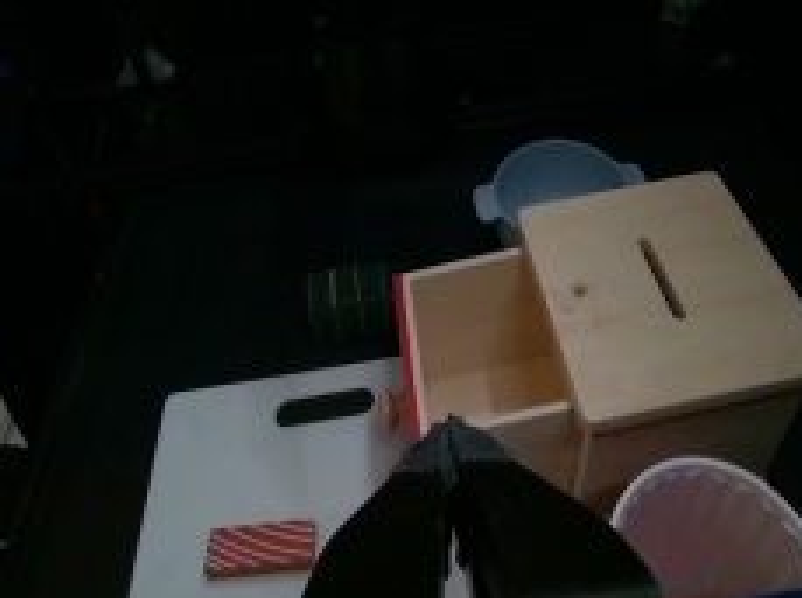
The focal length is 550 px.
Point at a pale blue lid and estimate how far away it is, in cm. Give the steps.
Position in the image: (551, 183)
Opposite edges: (476, 215), (602, 154)
Size in the image = sqrt((602 - 476)**2 + (215 - 154)**2) = 140 px
Physical size ~ 13.3 cm
Distance from the camera = focal length * physical size / size in the image = 550 * 13.3 / 140 = 52.2 cm
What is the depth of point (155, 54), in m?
0.755
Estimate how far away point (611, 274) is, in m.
0.345
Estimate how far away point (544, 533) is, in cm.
8.8
